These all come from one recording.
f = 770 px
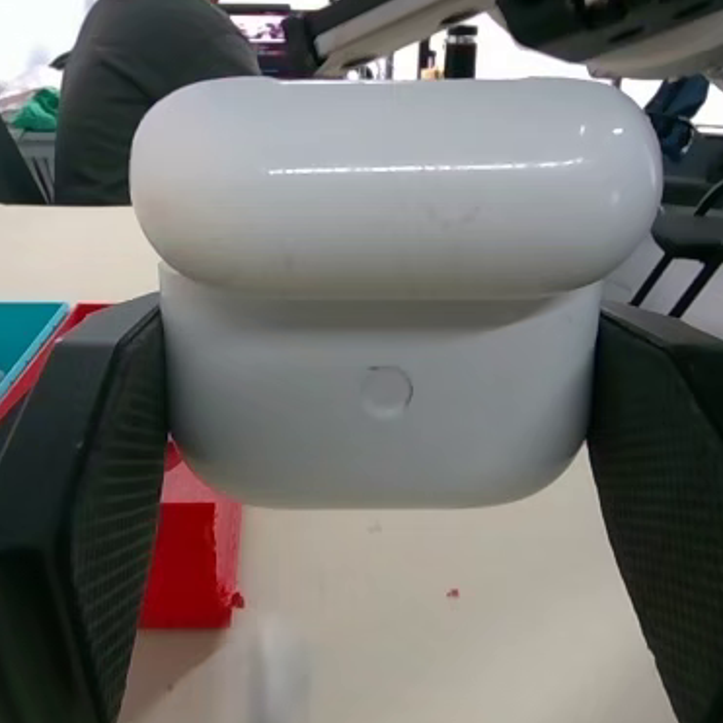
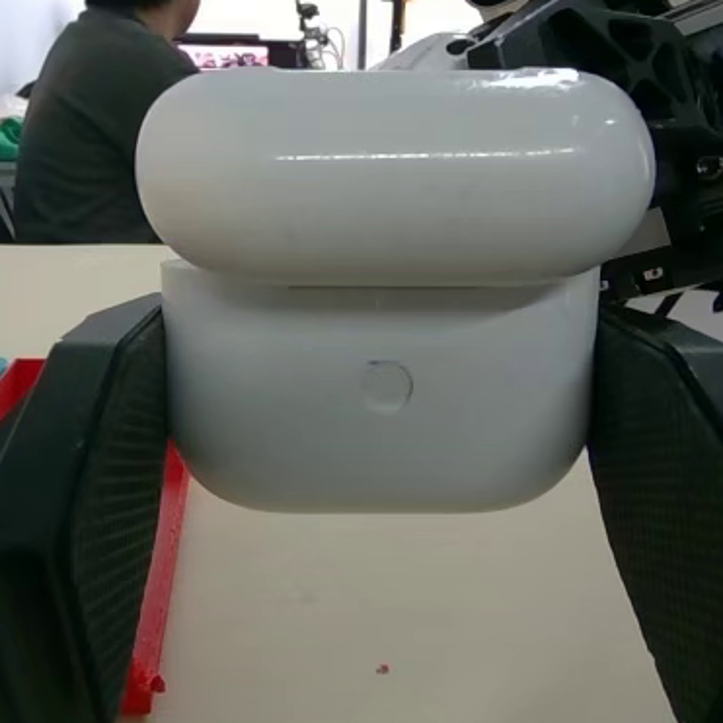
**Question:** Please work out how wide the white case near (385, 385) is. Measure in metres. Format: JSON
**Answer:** {"estimate_m": 0.050}

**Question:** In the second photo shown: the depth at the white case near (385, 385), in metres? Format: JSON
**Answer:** {"estimate_m": 0.084}

